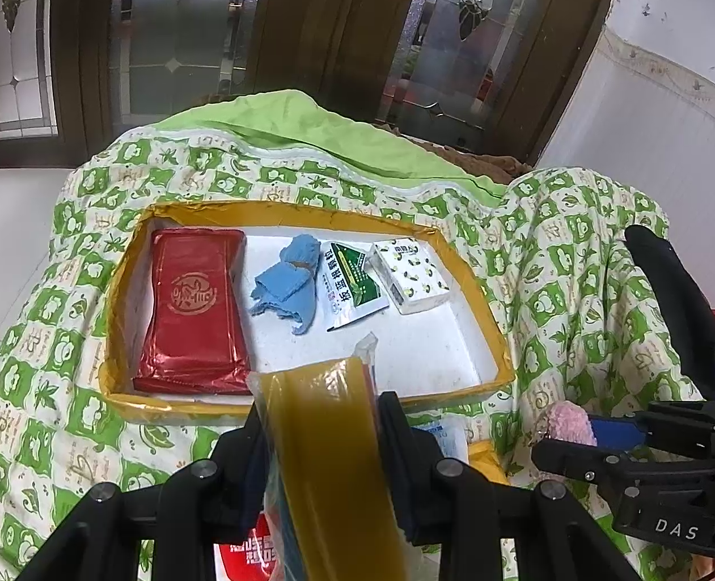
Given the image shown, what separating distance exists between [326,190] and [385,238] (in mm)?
88

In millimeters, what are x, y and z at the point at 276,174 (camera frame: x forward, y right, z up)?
(382, -92, 136)

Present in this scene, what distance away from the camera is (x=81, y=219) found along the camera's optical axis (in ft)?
0.948

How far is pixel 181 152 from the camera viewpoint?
34.6 centimetres

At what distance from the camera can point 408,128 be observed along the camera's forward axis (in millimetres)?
1045

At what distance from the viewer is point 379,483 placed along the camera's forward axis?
3.59 inches

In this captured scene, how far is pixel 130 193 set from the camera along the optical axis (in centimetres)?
30.4

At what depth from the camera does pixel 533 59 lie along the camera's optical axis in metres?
0.815

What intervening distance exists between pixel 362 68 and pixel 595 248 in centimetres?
85.9

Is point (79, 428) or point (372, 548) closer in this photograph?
point (372, 548)

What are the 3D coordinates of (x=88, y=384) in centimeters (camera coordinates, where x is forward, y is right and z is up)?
(18.2, -18.6, -6.3)

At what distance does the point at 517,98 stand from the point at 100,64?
140.1cm

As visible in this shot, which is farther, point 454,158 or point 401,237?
point 454,158

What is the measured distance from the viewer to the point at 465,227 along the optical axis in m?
0.416

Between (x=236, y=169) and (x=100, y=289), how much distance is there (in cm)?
20.7

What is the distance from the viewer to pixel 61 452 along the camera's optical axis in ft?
0.465

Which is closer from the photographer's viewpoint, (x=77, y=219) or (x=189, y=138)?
(x=77, y=219)

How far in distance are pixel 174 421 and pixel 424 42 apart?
108.4 centimetres

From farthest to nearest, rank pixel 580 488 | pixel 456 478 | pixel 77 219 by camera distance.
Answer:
pixel 77 219 > pixel 580 488 > pixel 456 478

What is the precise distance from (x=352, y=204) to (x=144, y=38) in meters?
1.044

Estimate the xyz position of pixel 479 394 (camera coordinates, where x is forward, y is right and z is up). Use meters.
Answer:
(0.250, 0.096, -0.079)

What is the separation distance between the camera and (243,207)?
0.971ft

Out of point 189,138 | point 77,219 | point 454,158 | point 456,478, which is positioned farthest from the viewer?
point 454,158
